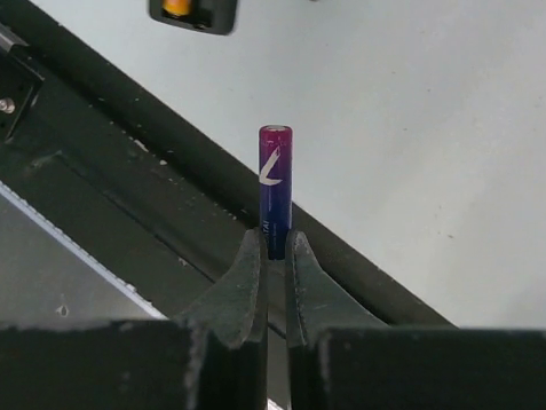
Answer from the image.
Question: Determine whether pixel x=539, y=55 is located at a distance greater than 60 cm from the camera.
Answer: Nope

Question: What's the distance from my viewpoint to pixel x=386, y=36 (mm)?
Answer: Somewhere near 329 mm.

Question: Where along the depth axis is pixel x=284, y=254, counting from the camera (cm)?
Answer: 11.7 cm, roughly.

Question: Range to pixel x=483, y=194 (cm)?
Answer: That's 34.2 cm.

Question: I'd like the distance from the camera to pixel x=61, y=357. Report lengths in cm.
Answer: Maybe 3.3 cm.

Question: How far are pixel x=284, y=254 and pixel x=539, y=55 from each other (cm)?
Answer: ~29.3 cm

